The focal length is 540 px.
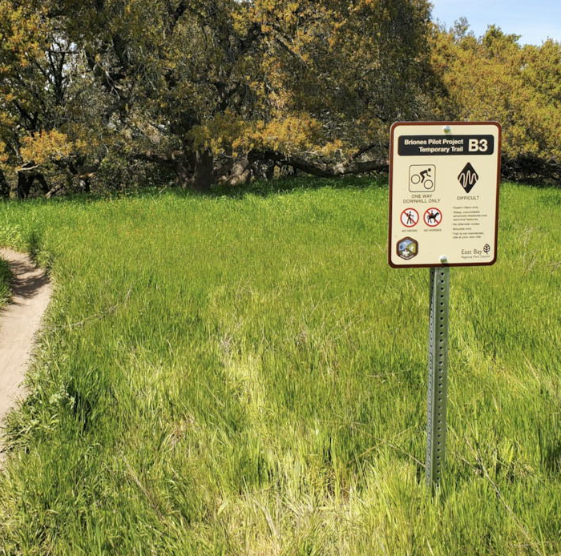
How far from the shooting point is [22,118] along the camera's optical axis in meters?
18.1

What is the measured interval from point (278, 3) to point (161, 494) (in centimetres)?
1406

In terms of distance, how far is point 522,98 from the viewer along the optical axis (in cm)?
1835

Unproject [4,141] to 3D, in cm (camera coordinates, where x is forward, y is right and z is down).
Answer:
(1392, -724, -359)

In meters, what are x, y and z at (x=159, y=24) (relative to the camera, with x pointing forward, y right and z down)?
(14.47, -3.33, -6.95)

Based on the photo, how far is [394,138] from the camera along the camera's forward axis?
235 centimetres

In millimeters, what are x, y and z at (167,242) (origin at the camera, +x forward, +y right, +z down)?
(8332, -1757, -558)

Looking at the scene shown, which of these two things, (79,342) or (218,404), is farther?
(79,342)

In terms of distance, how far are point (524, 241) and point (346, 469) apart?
6248 millimetres

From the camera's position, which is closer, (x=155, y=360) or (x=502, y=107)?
(x=155, y=360)

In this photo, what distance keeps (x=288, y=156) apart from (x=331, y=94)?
7.37 ft

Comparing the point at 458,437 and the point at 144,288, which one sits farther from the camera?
the point at 144,288

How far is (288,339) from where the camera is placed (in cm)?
435

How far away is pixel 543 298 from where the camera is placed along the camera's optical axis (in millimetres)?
5128

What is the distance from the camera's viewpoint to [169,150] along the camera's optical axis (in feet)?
53.5

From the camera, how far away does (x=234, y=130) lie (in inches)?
546

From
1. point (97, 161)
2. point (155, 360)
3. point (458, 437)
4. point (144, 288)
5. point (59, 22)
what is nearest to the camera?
point (458, 437)

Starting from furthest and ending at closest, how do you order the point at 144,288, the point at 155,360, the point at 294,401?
the point at 144,288 → the point at 155,360 → the point at 294,401

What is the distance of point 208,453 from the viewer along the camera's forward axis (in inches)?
117

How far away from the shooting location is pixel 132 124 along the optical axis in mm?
14726

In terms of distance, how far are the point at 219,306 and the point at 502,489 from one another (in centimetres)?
341

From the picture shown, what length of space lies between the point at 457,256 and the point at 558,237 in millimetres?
7044

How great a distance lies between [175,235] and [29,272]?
2348mm
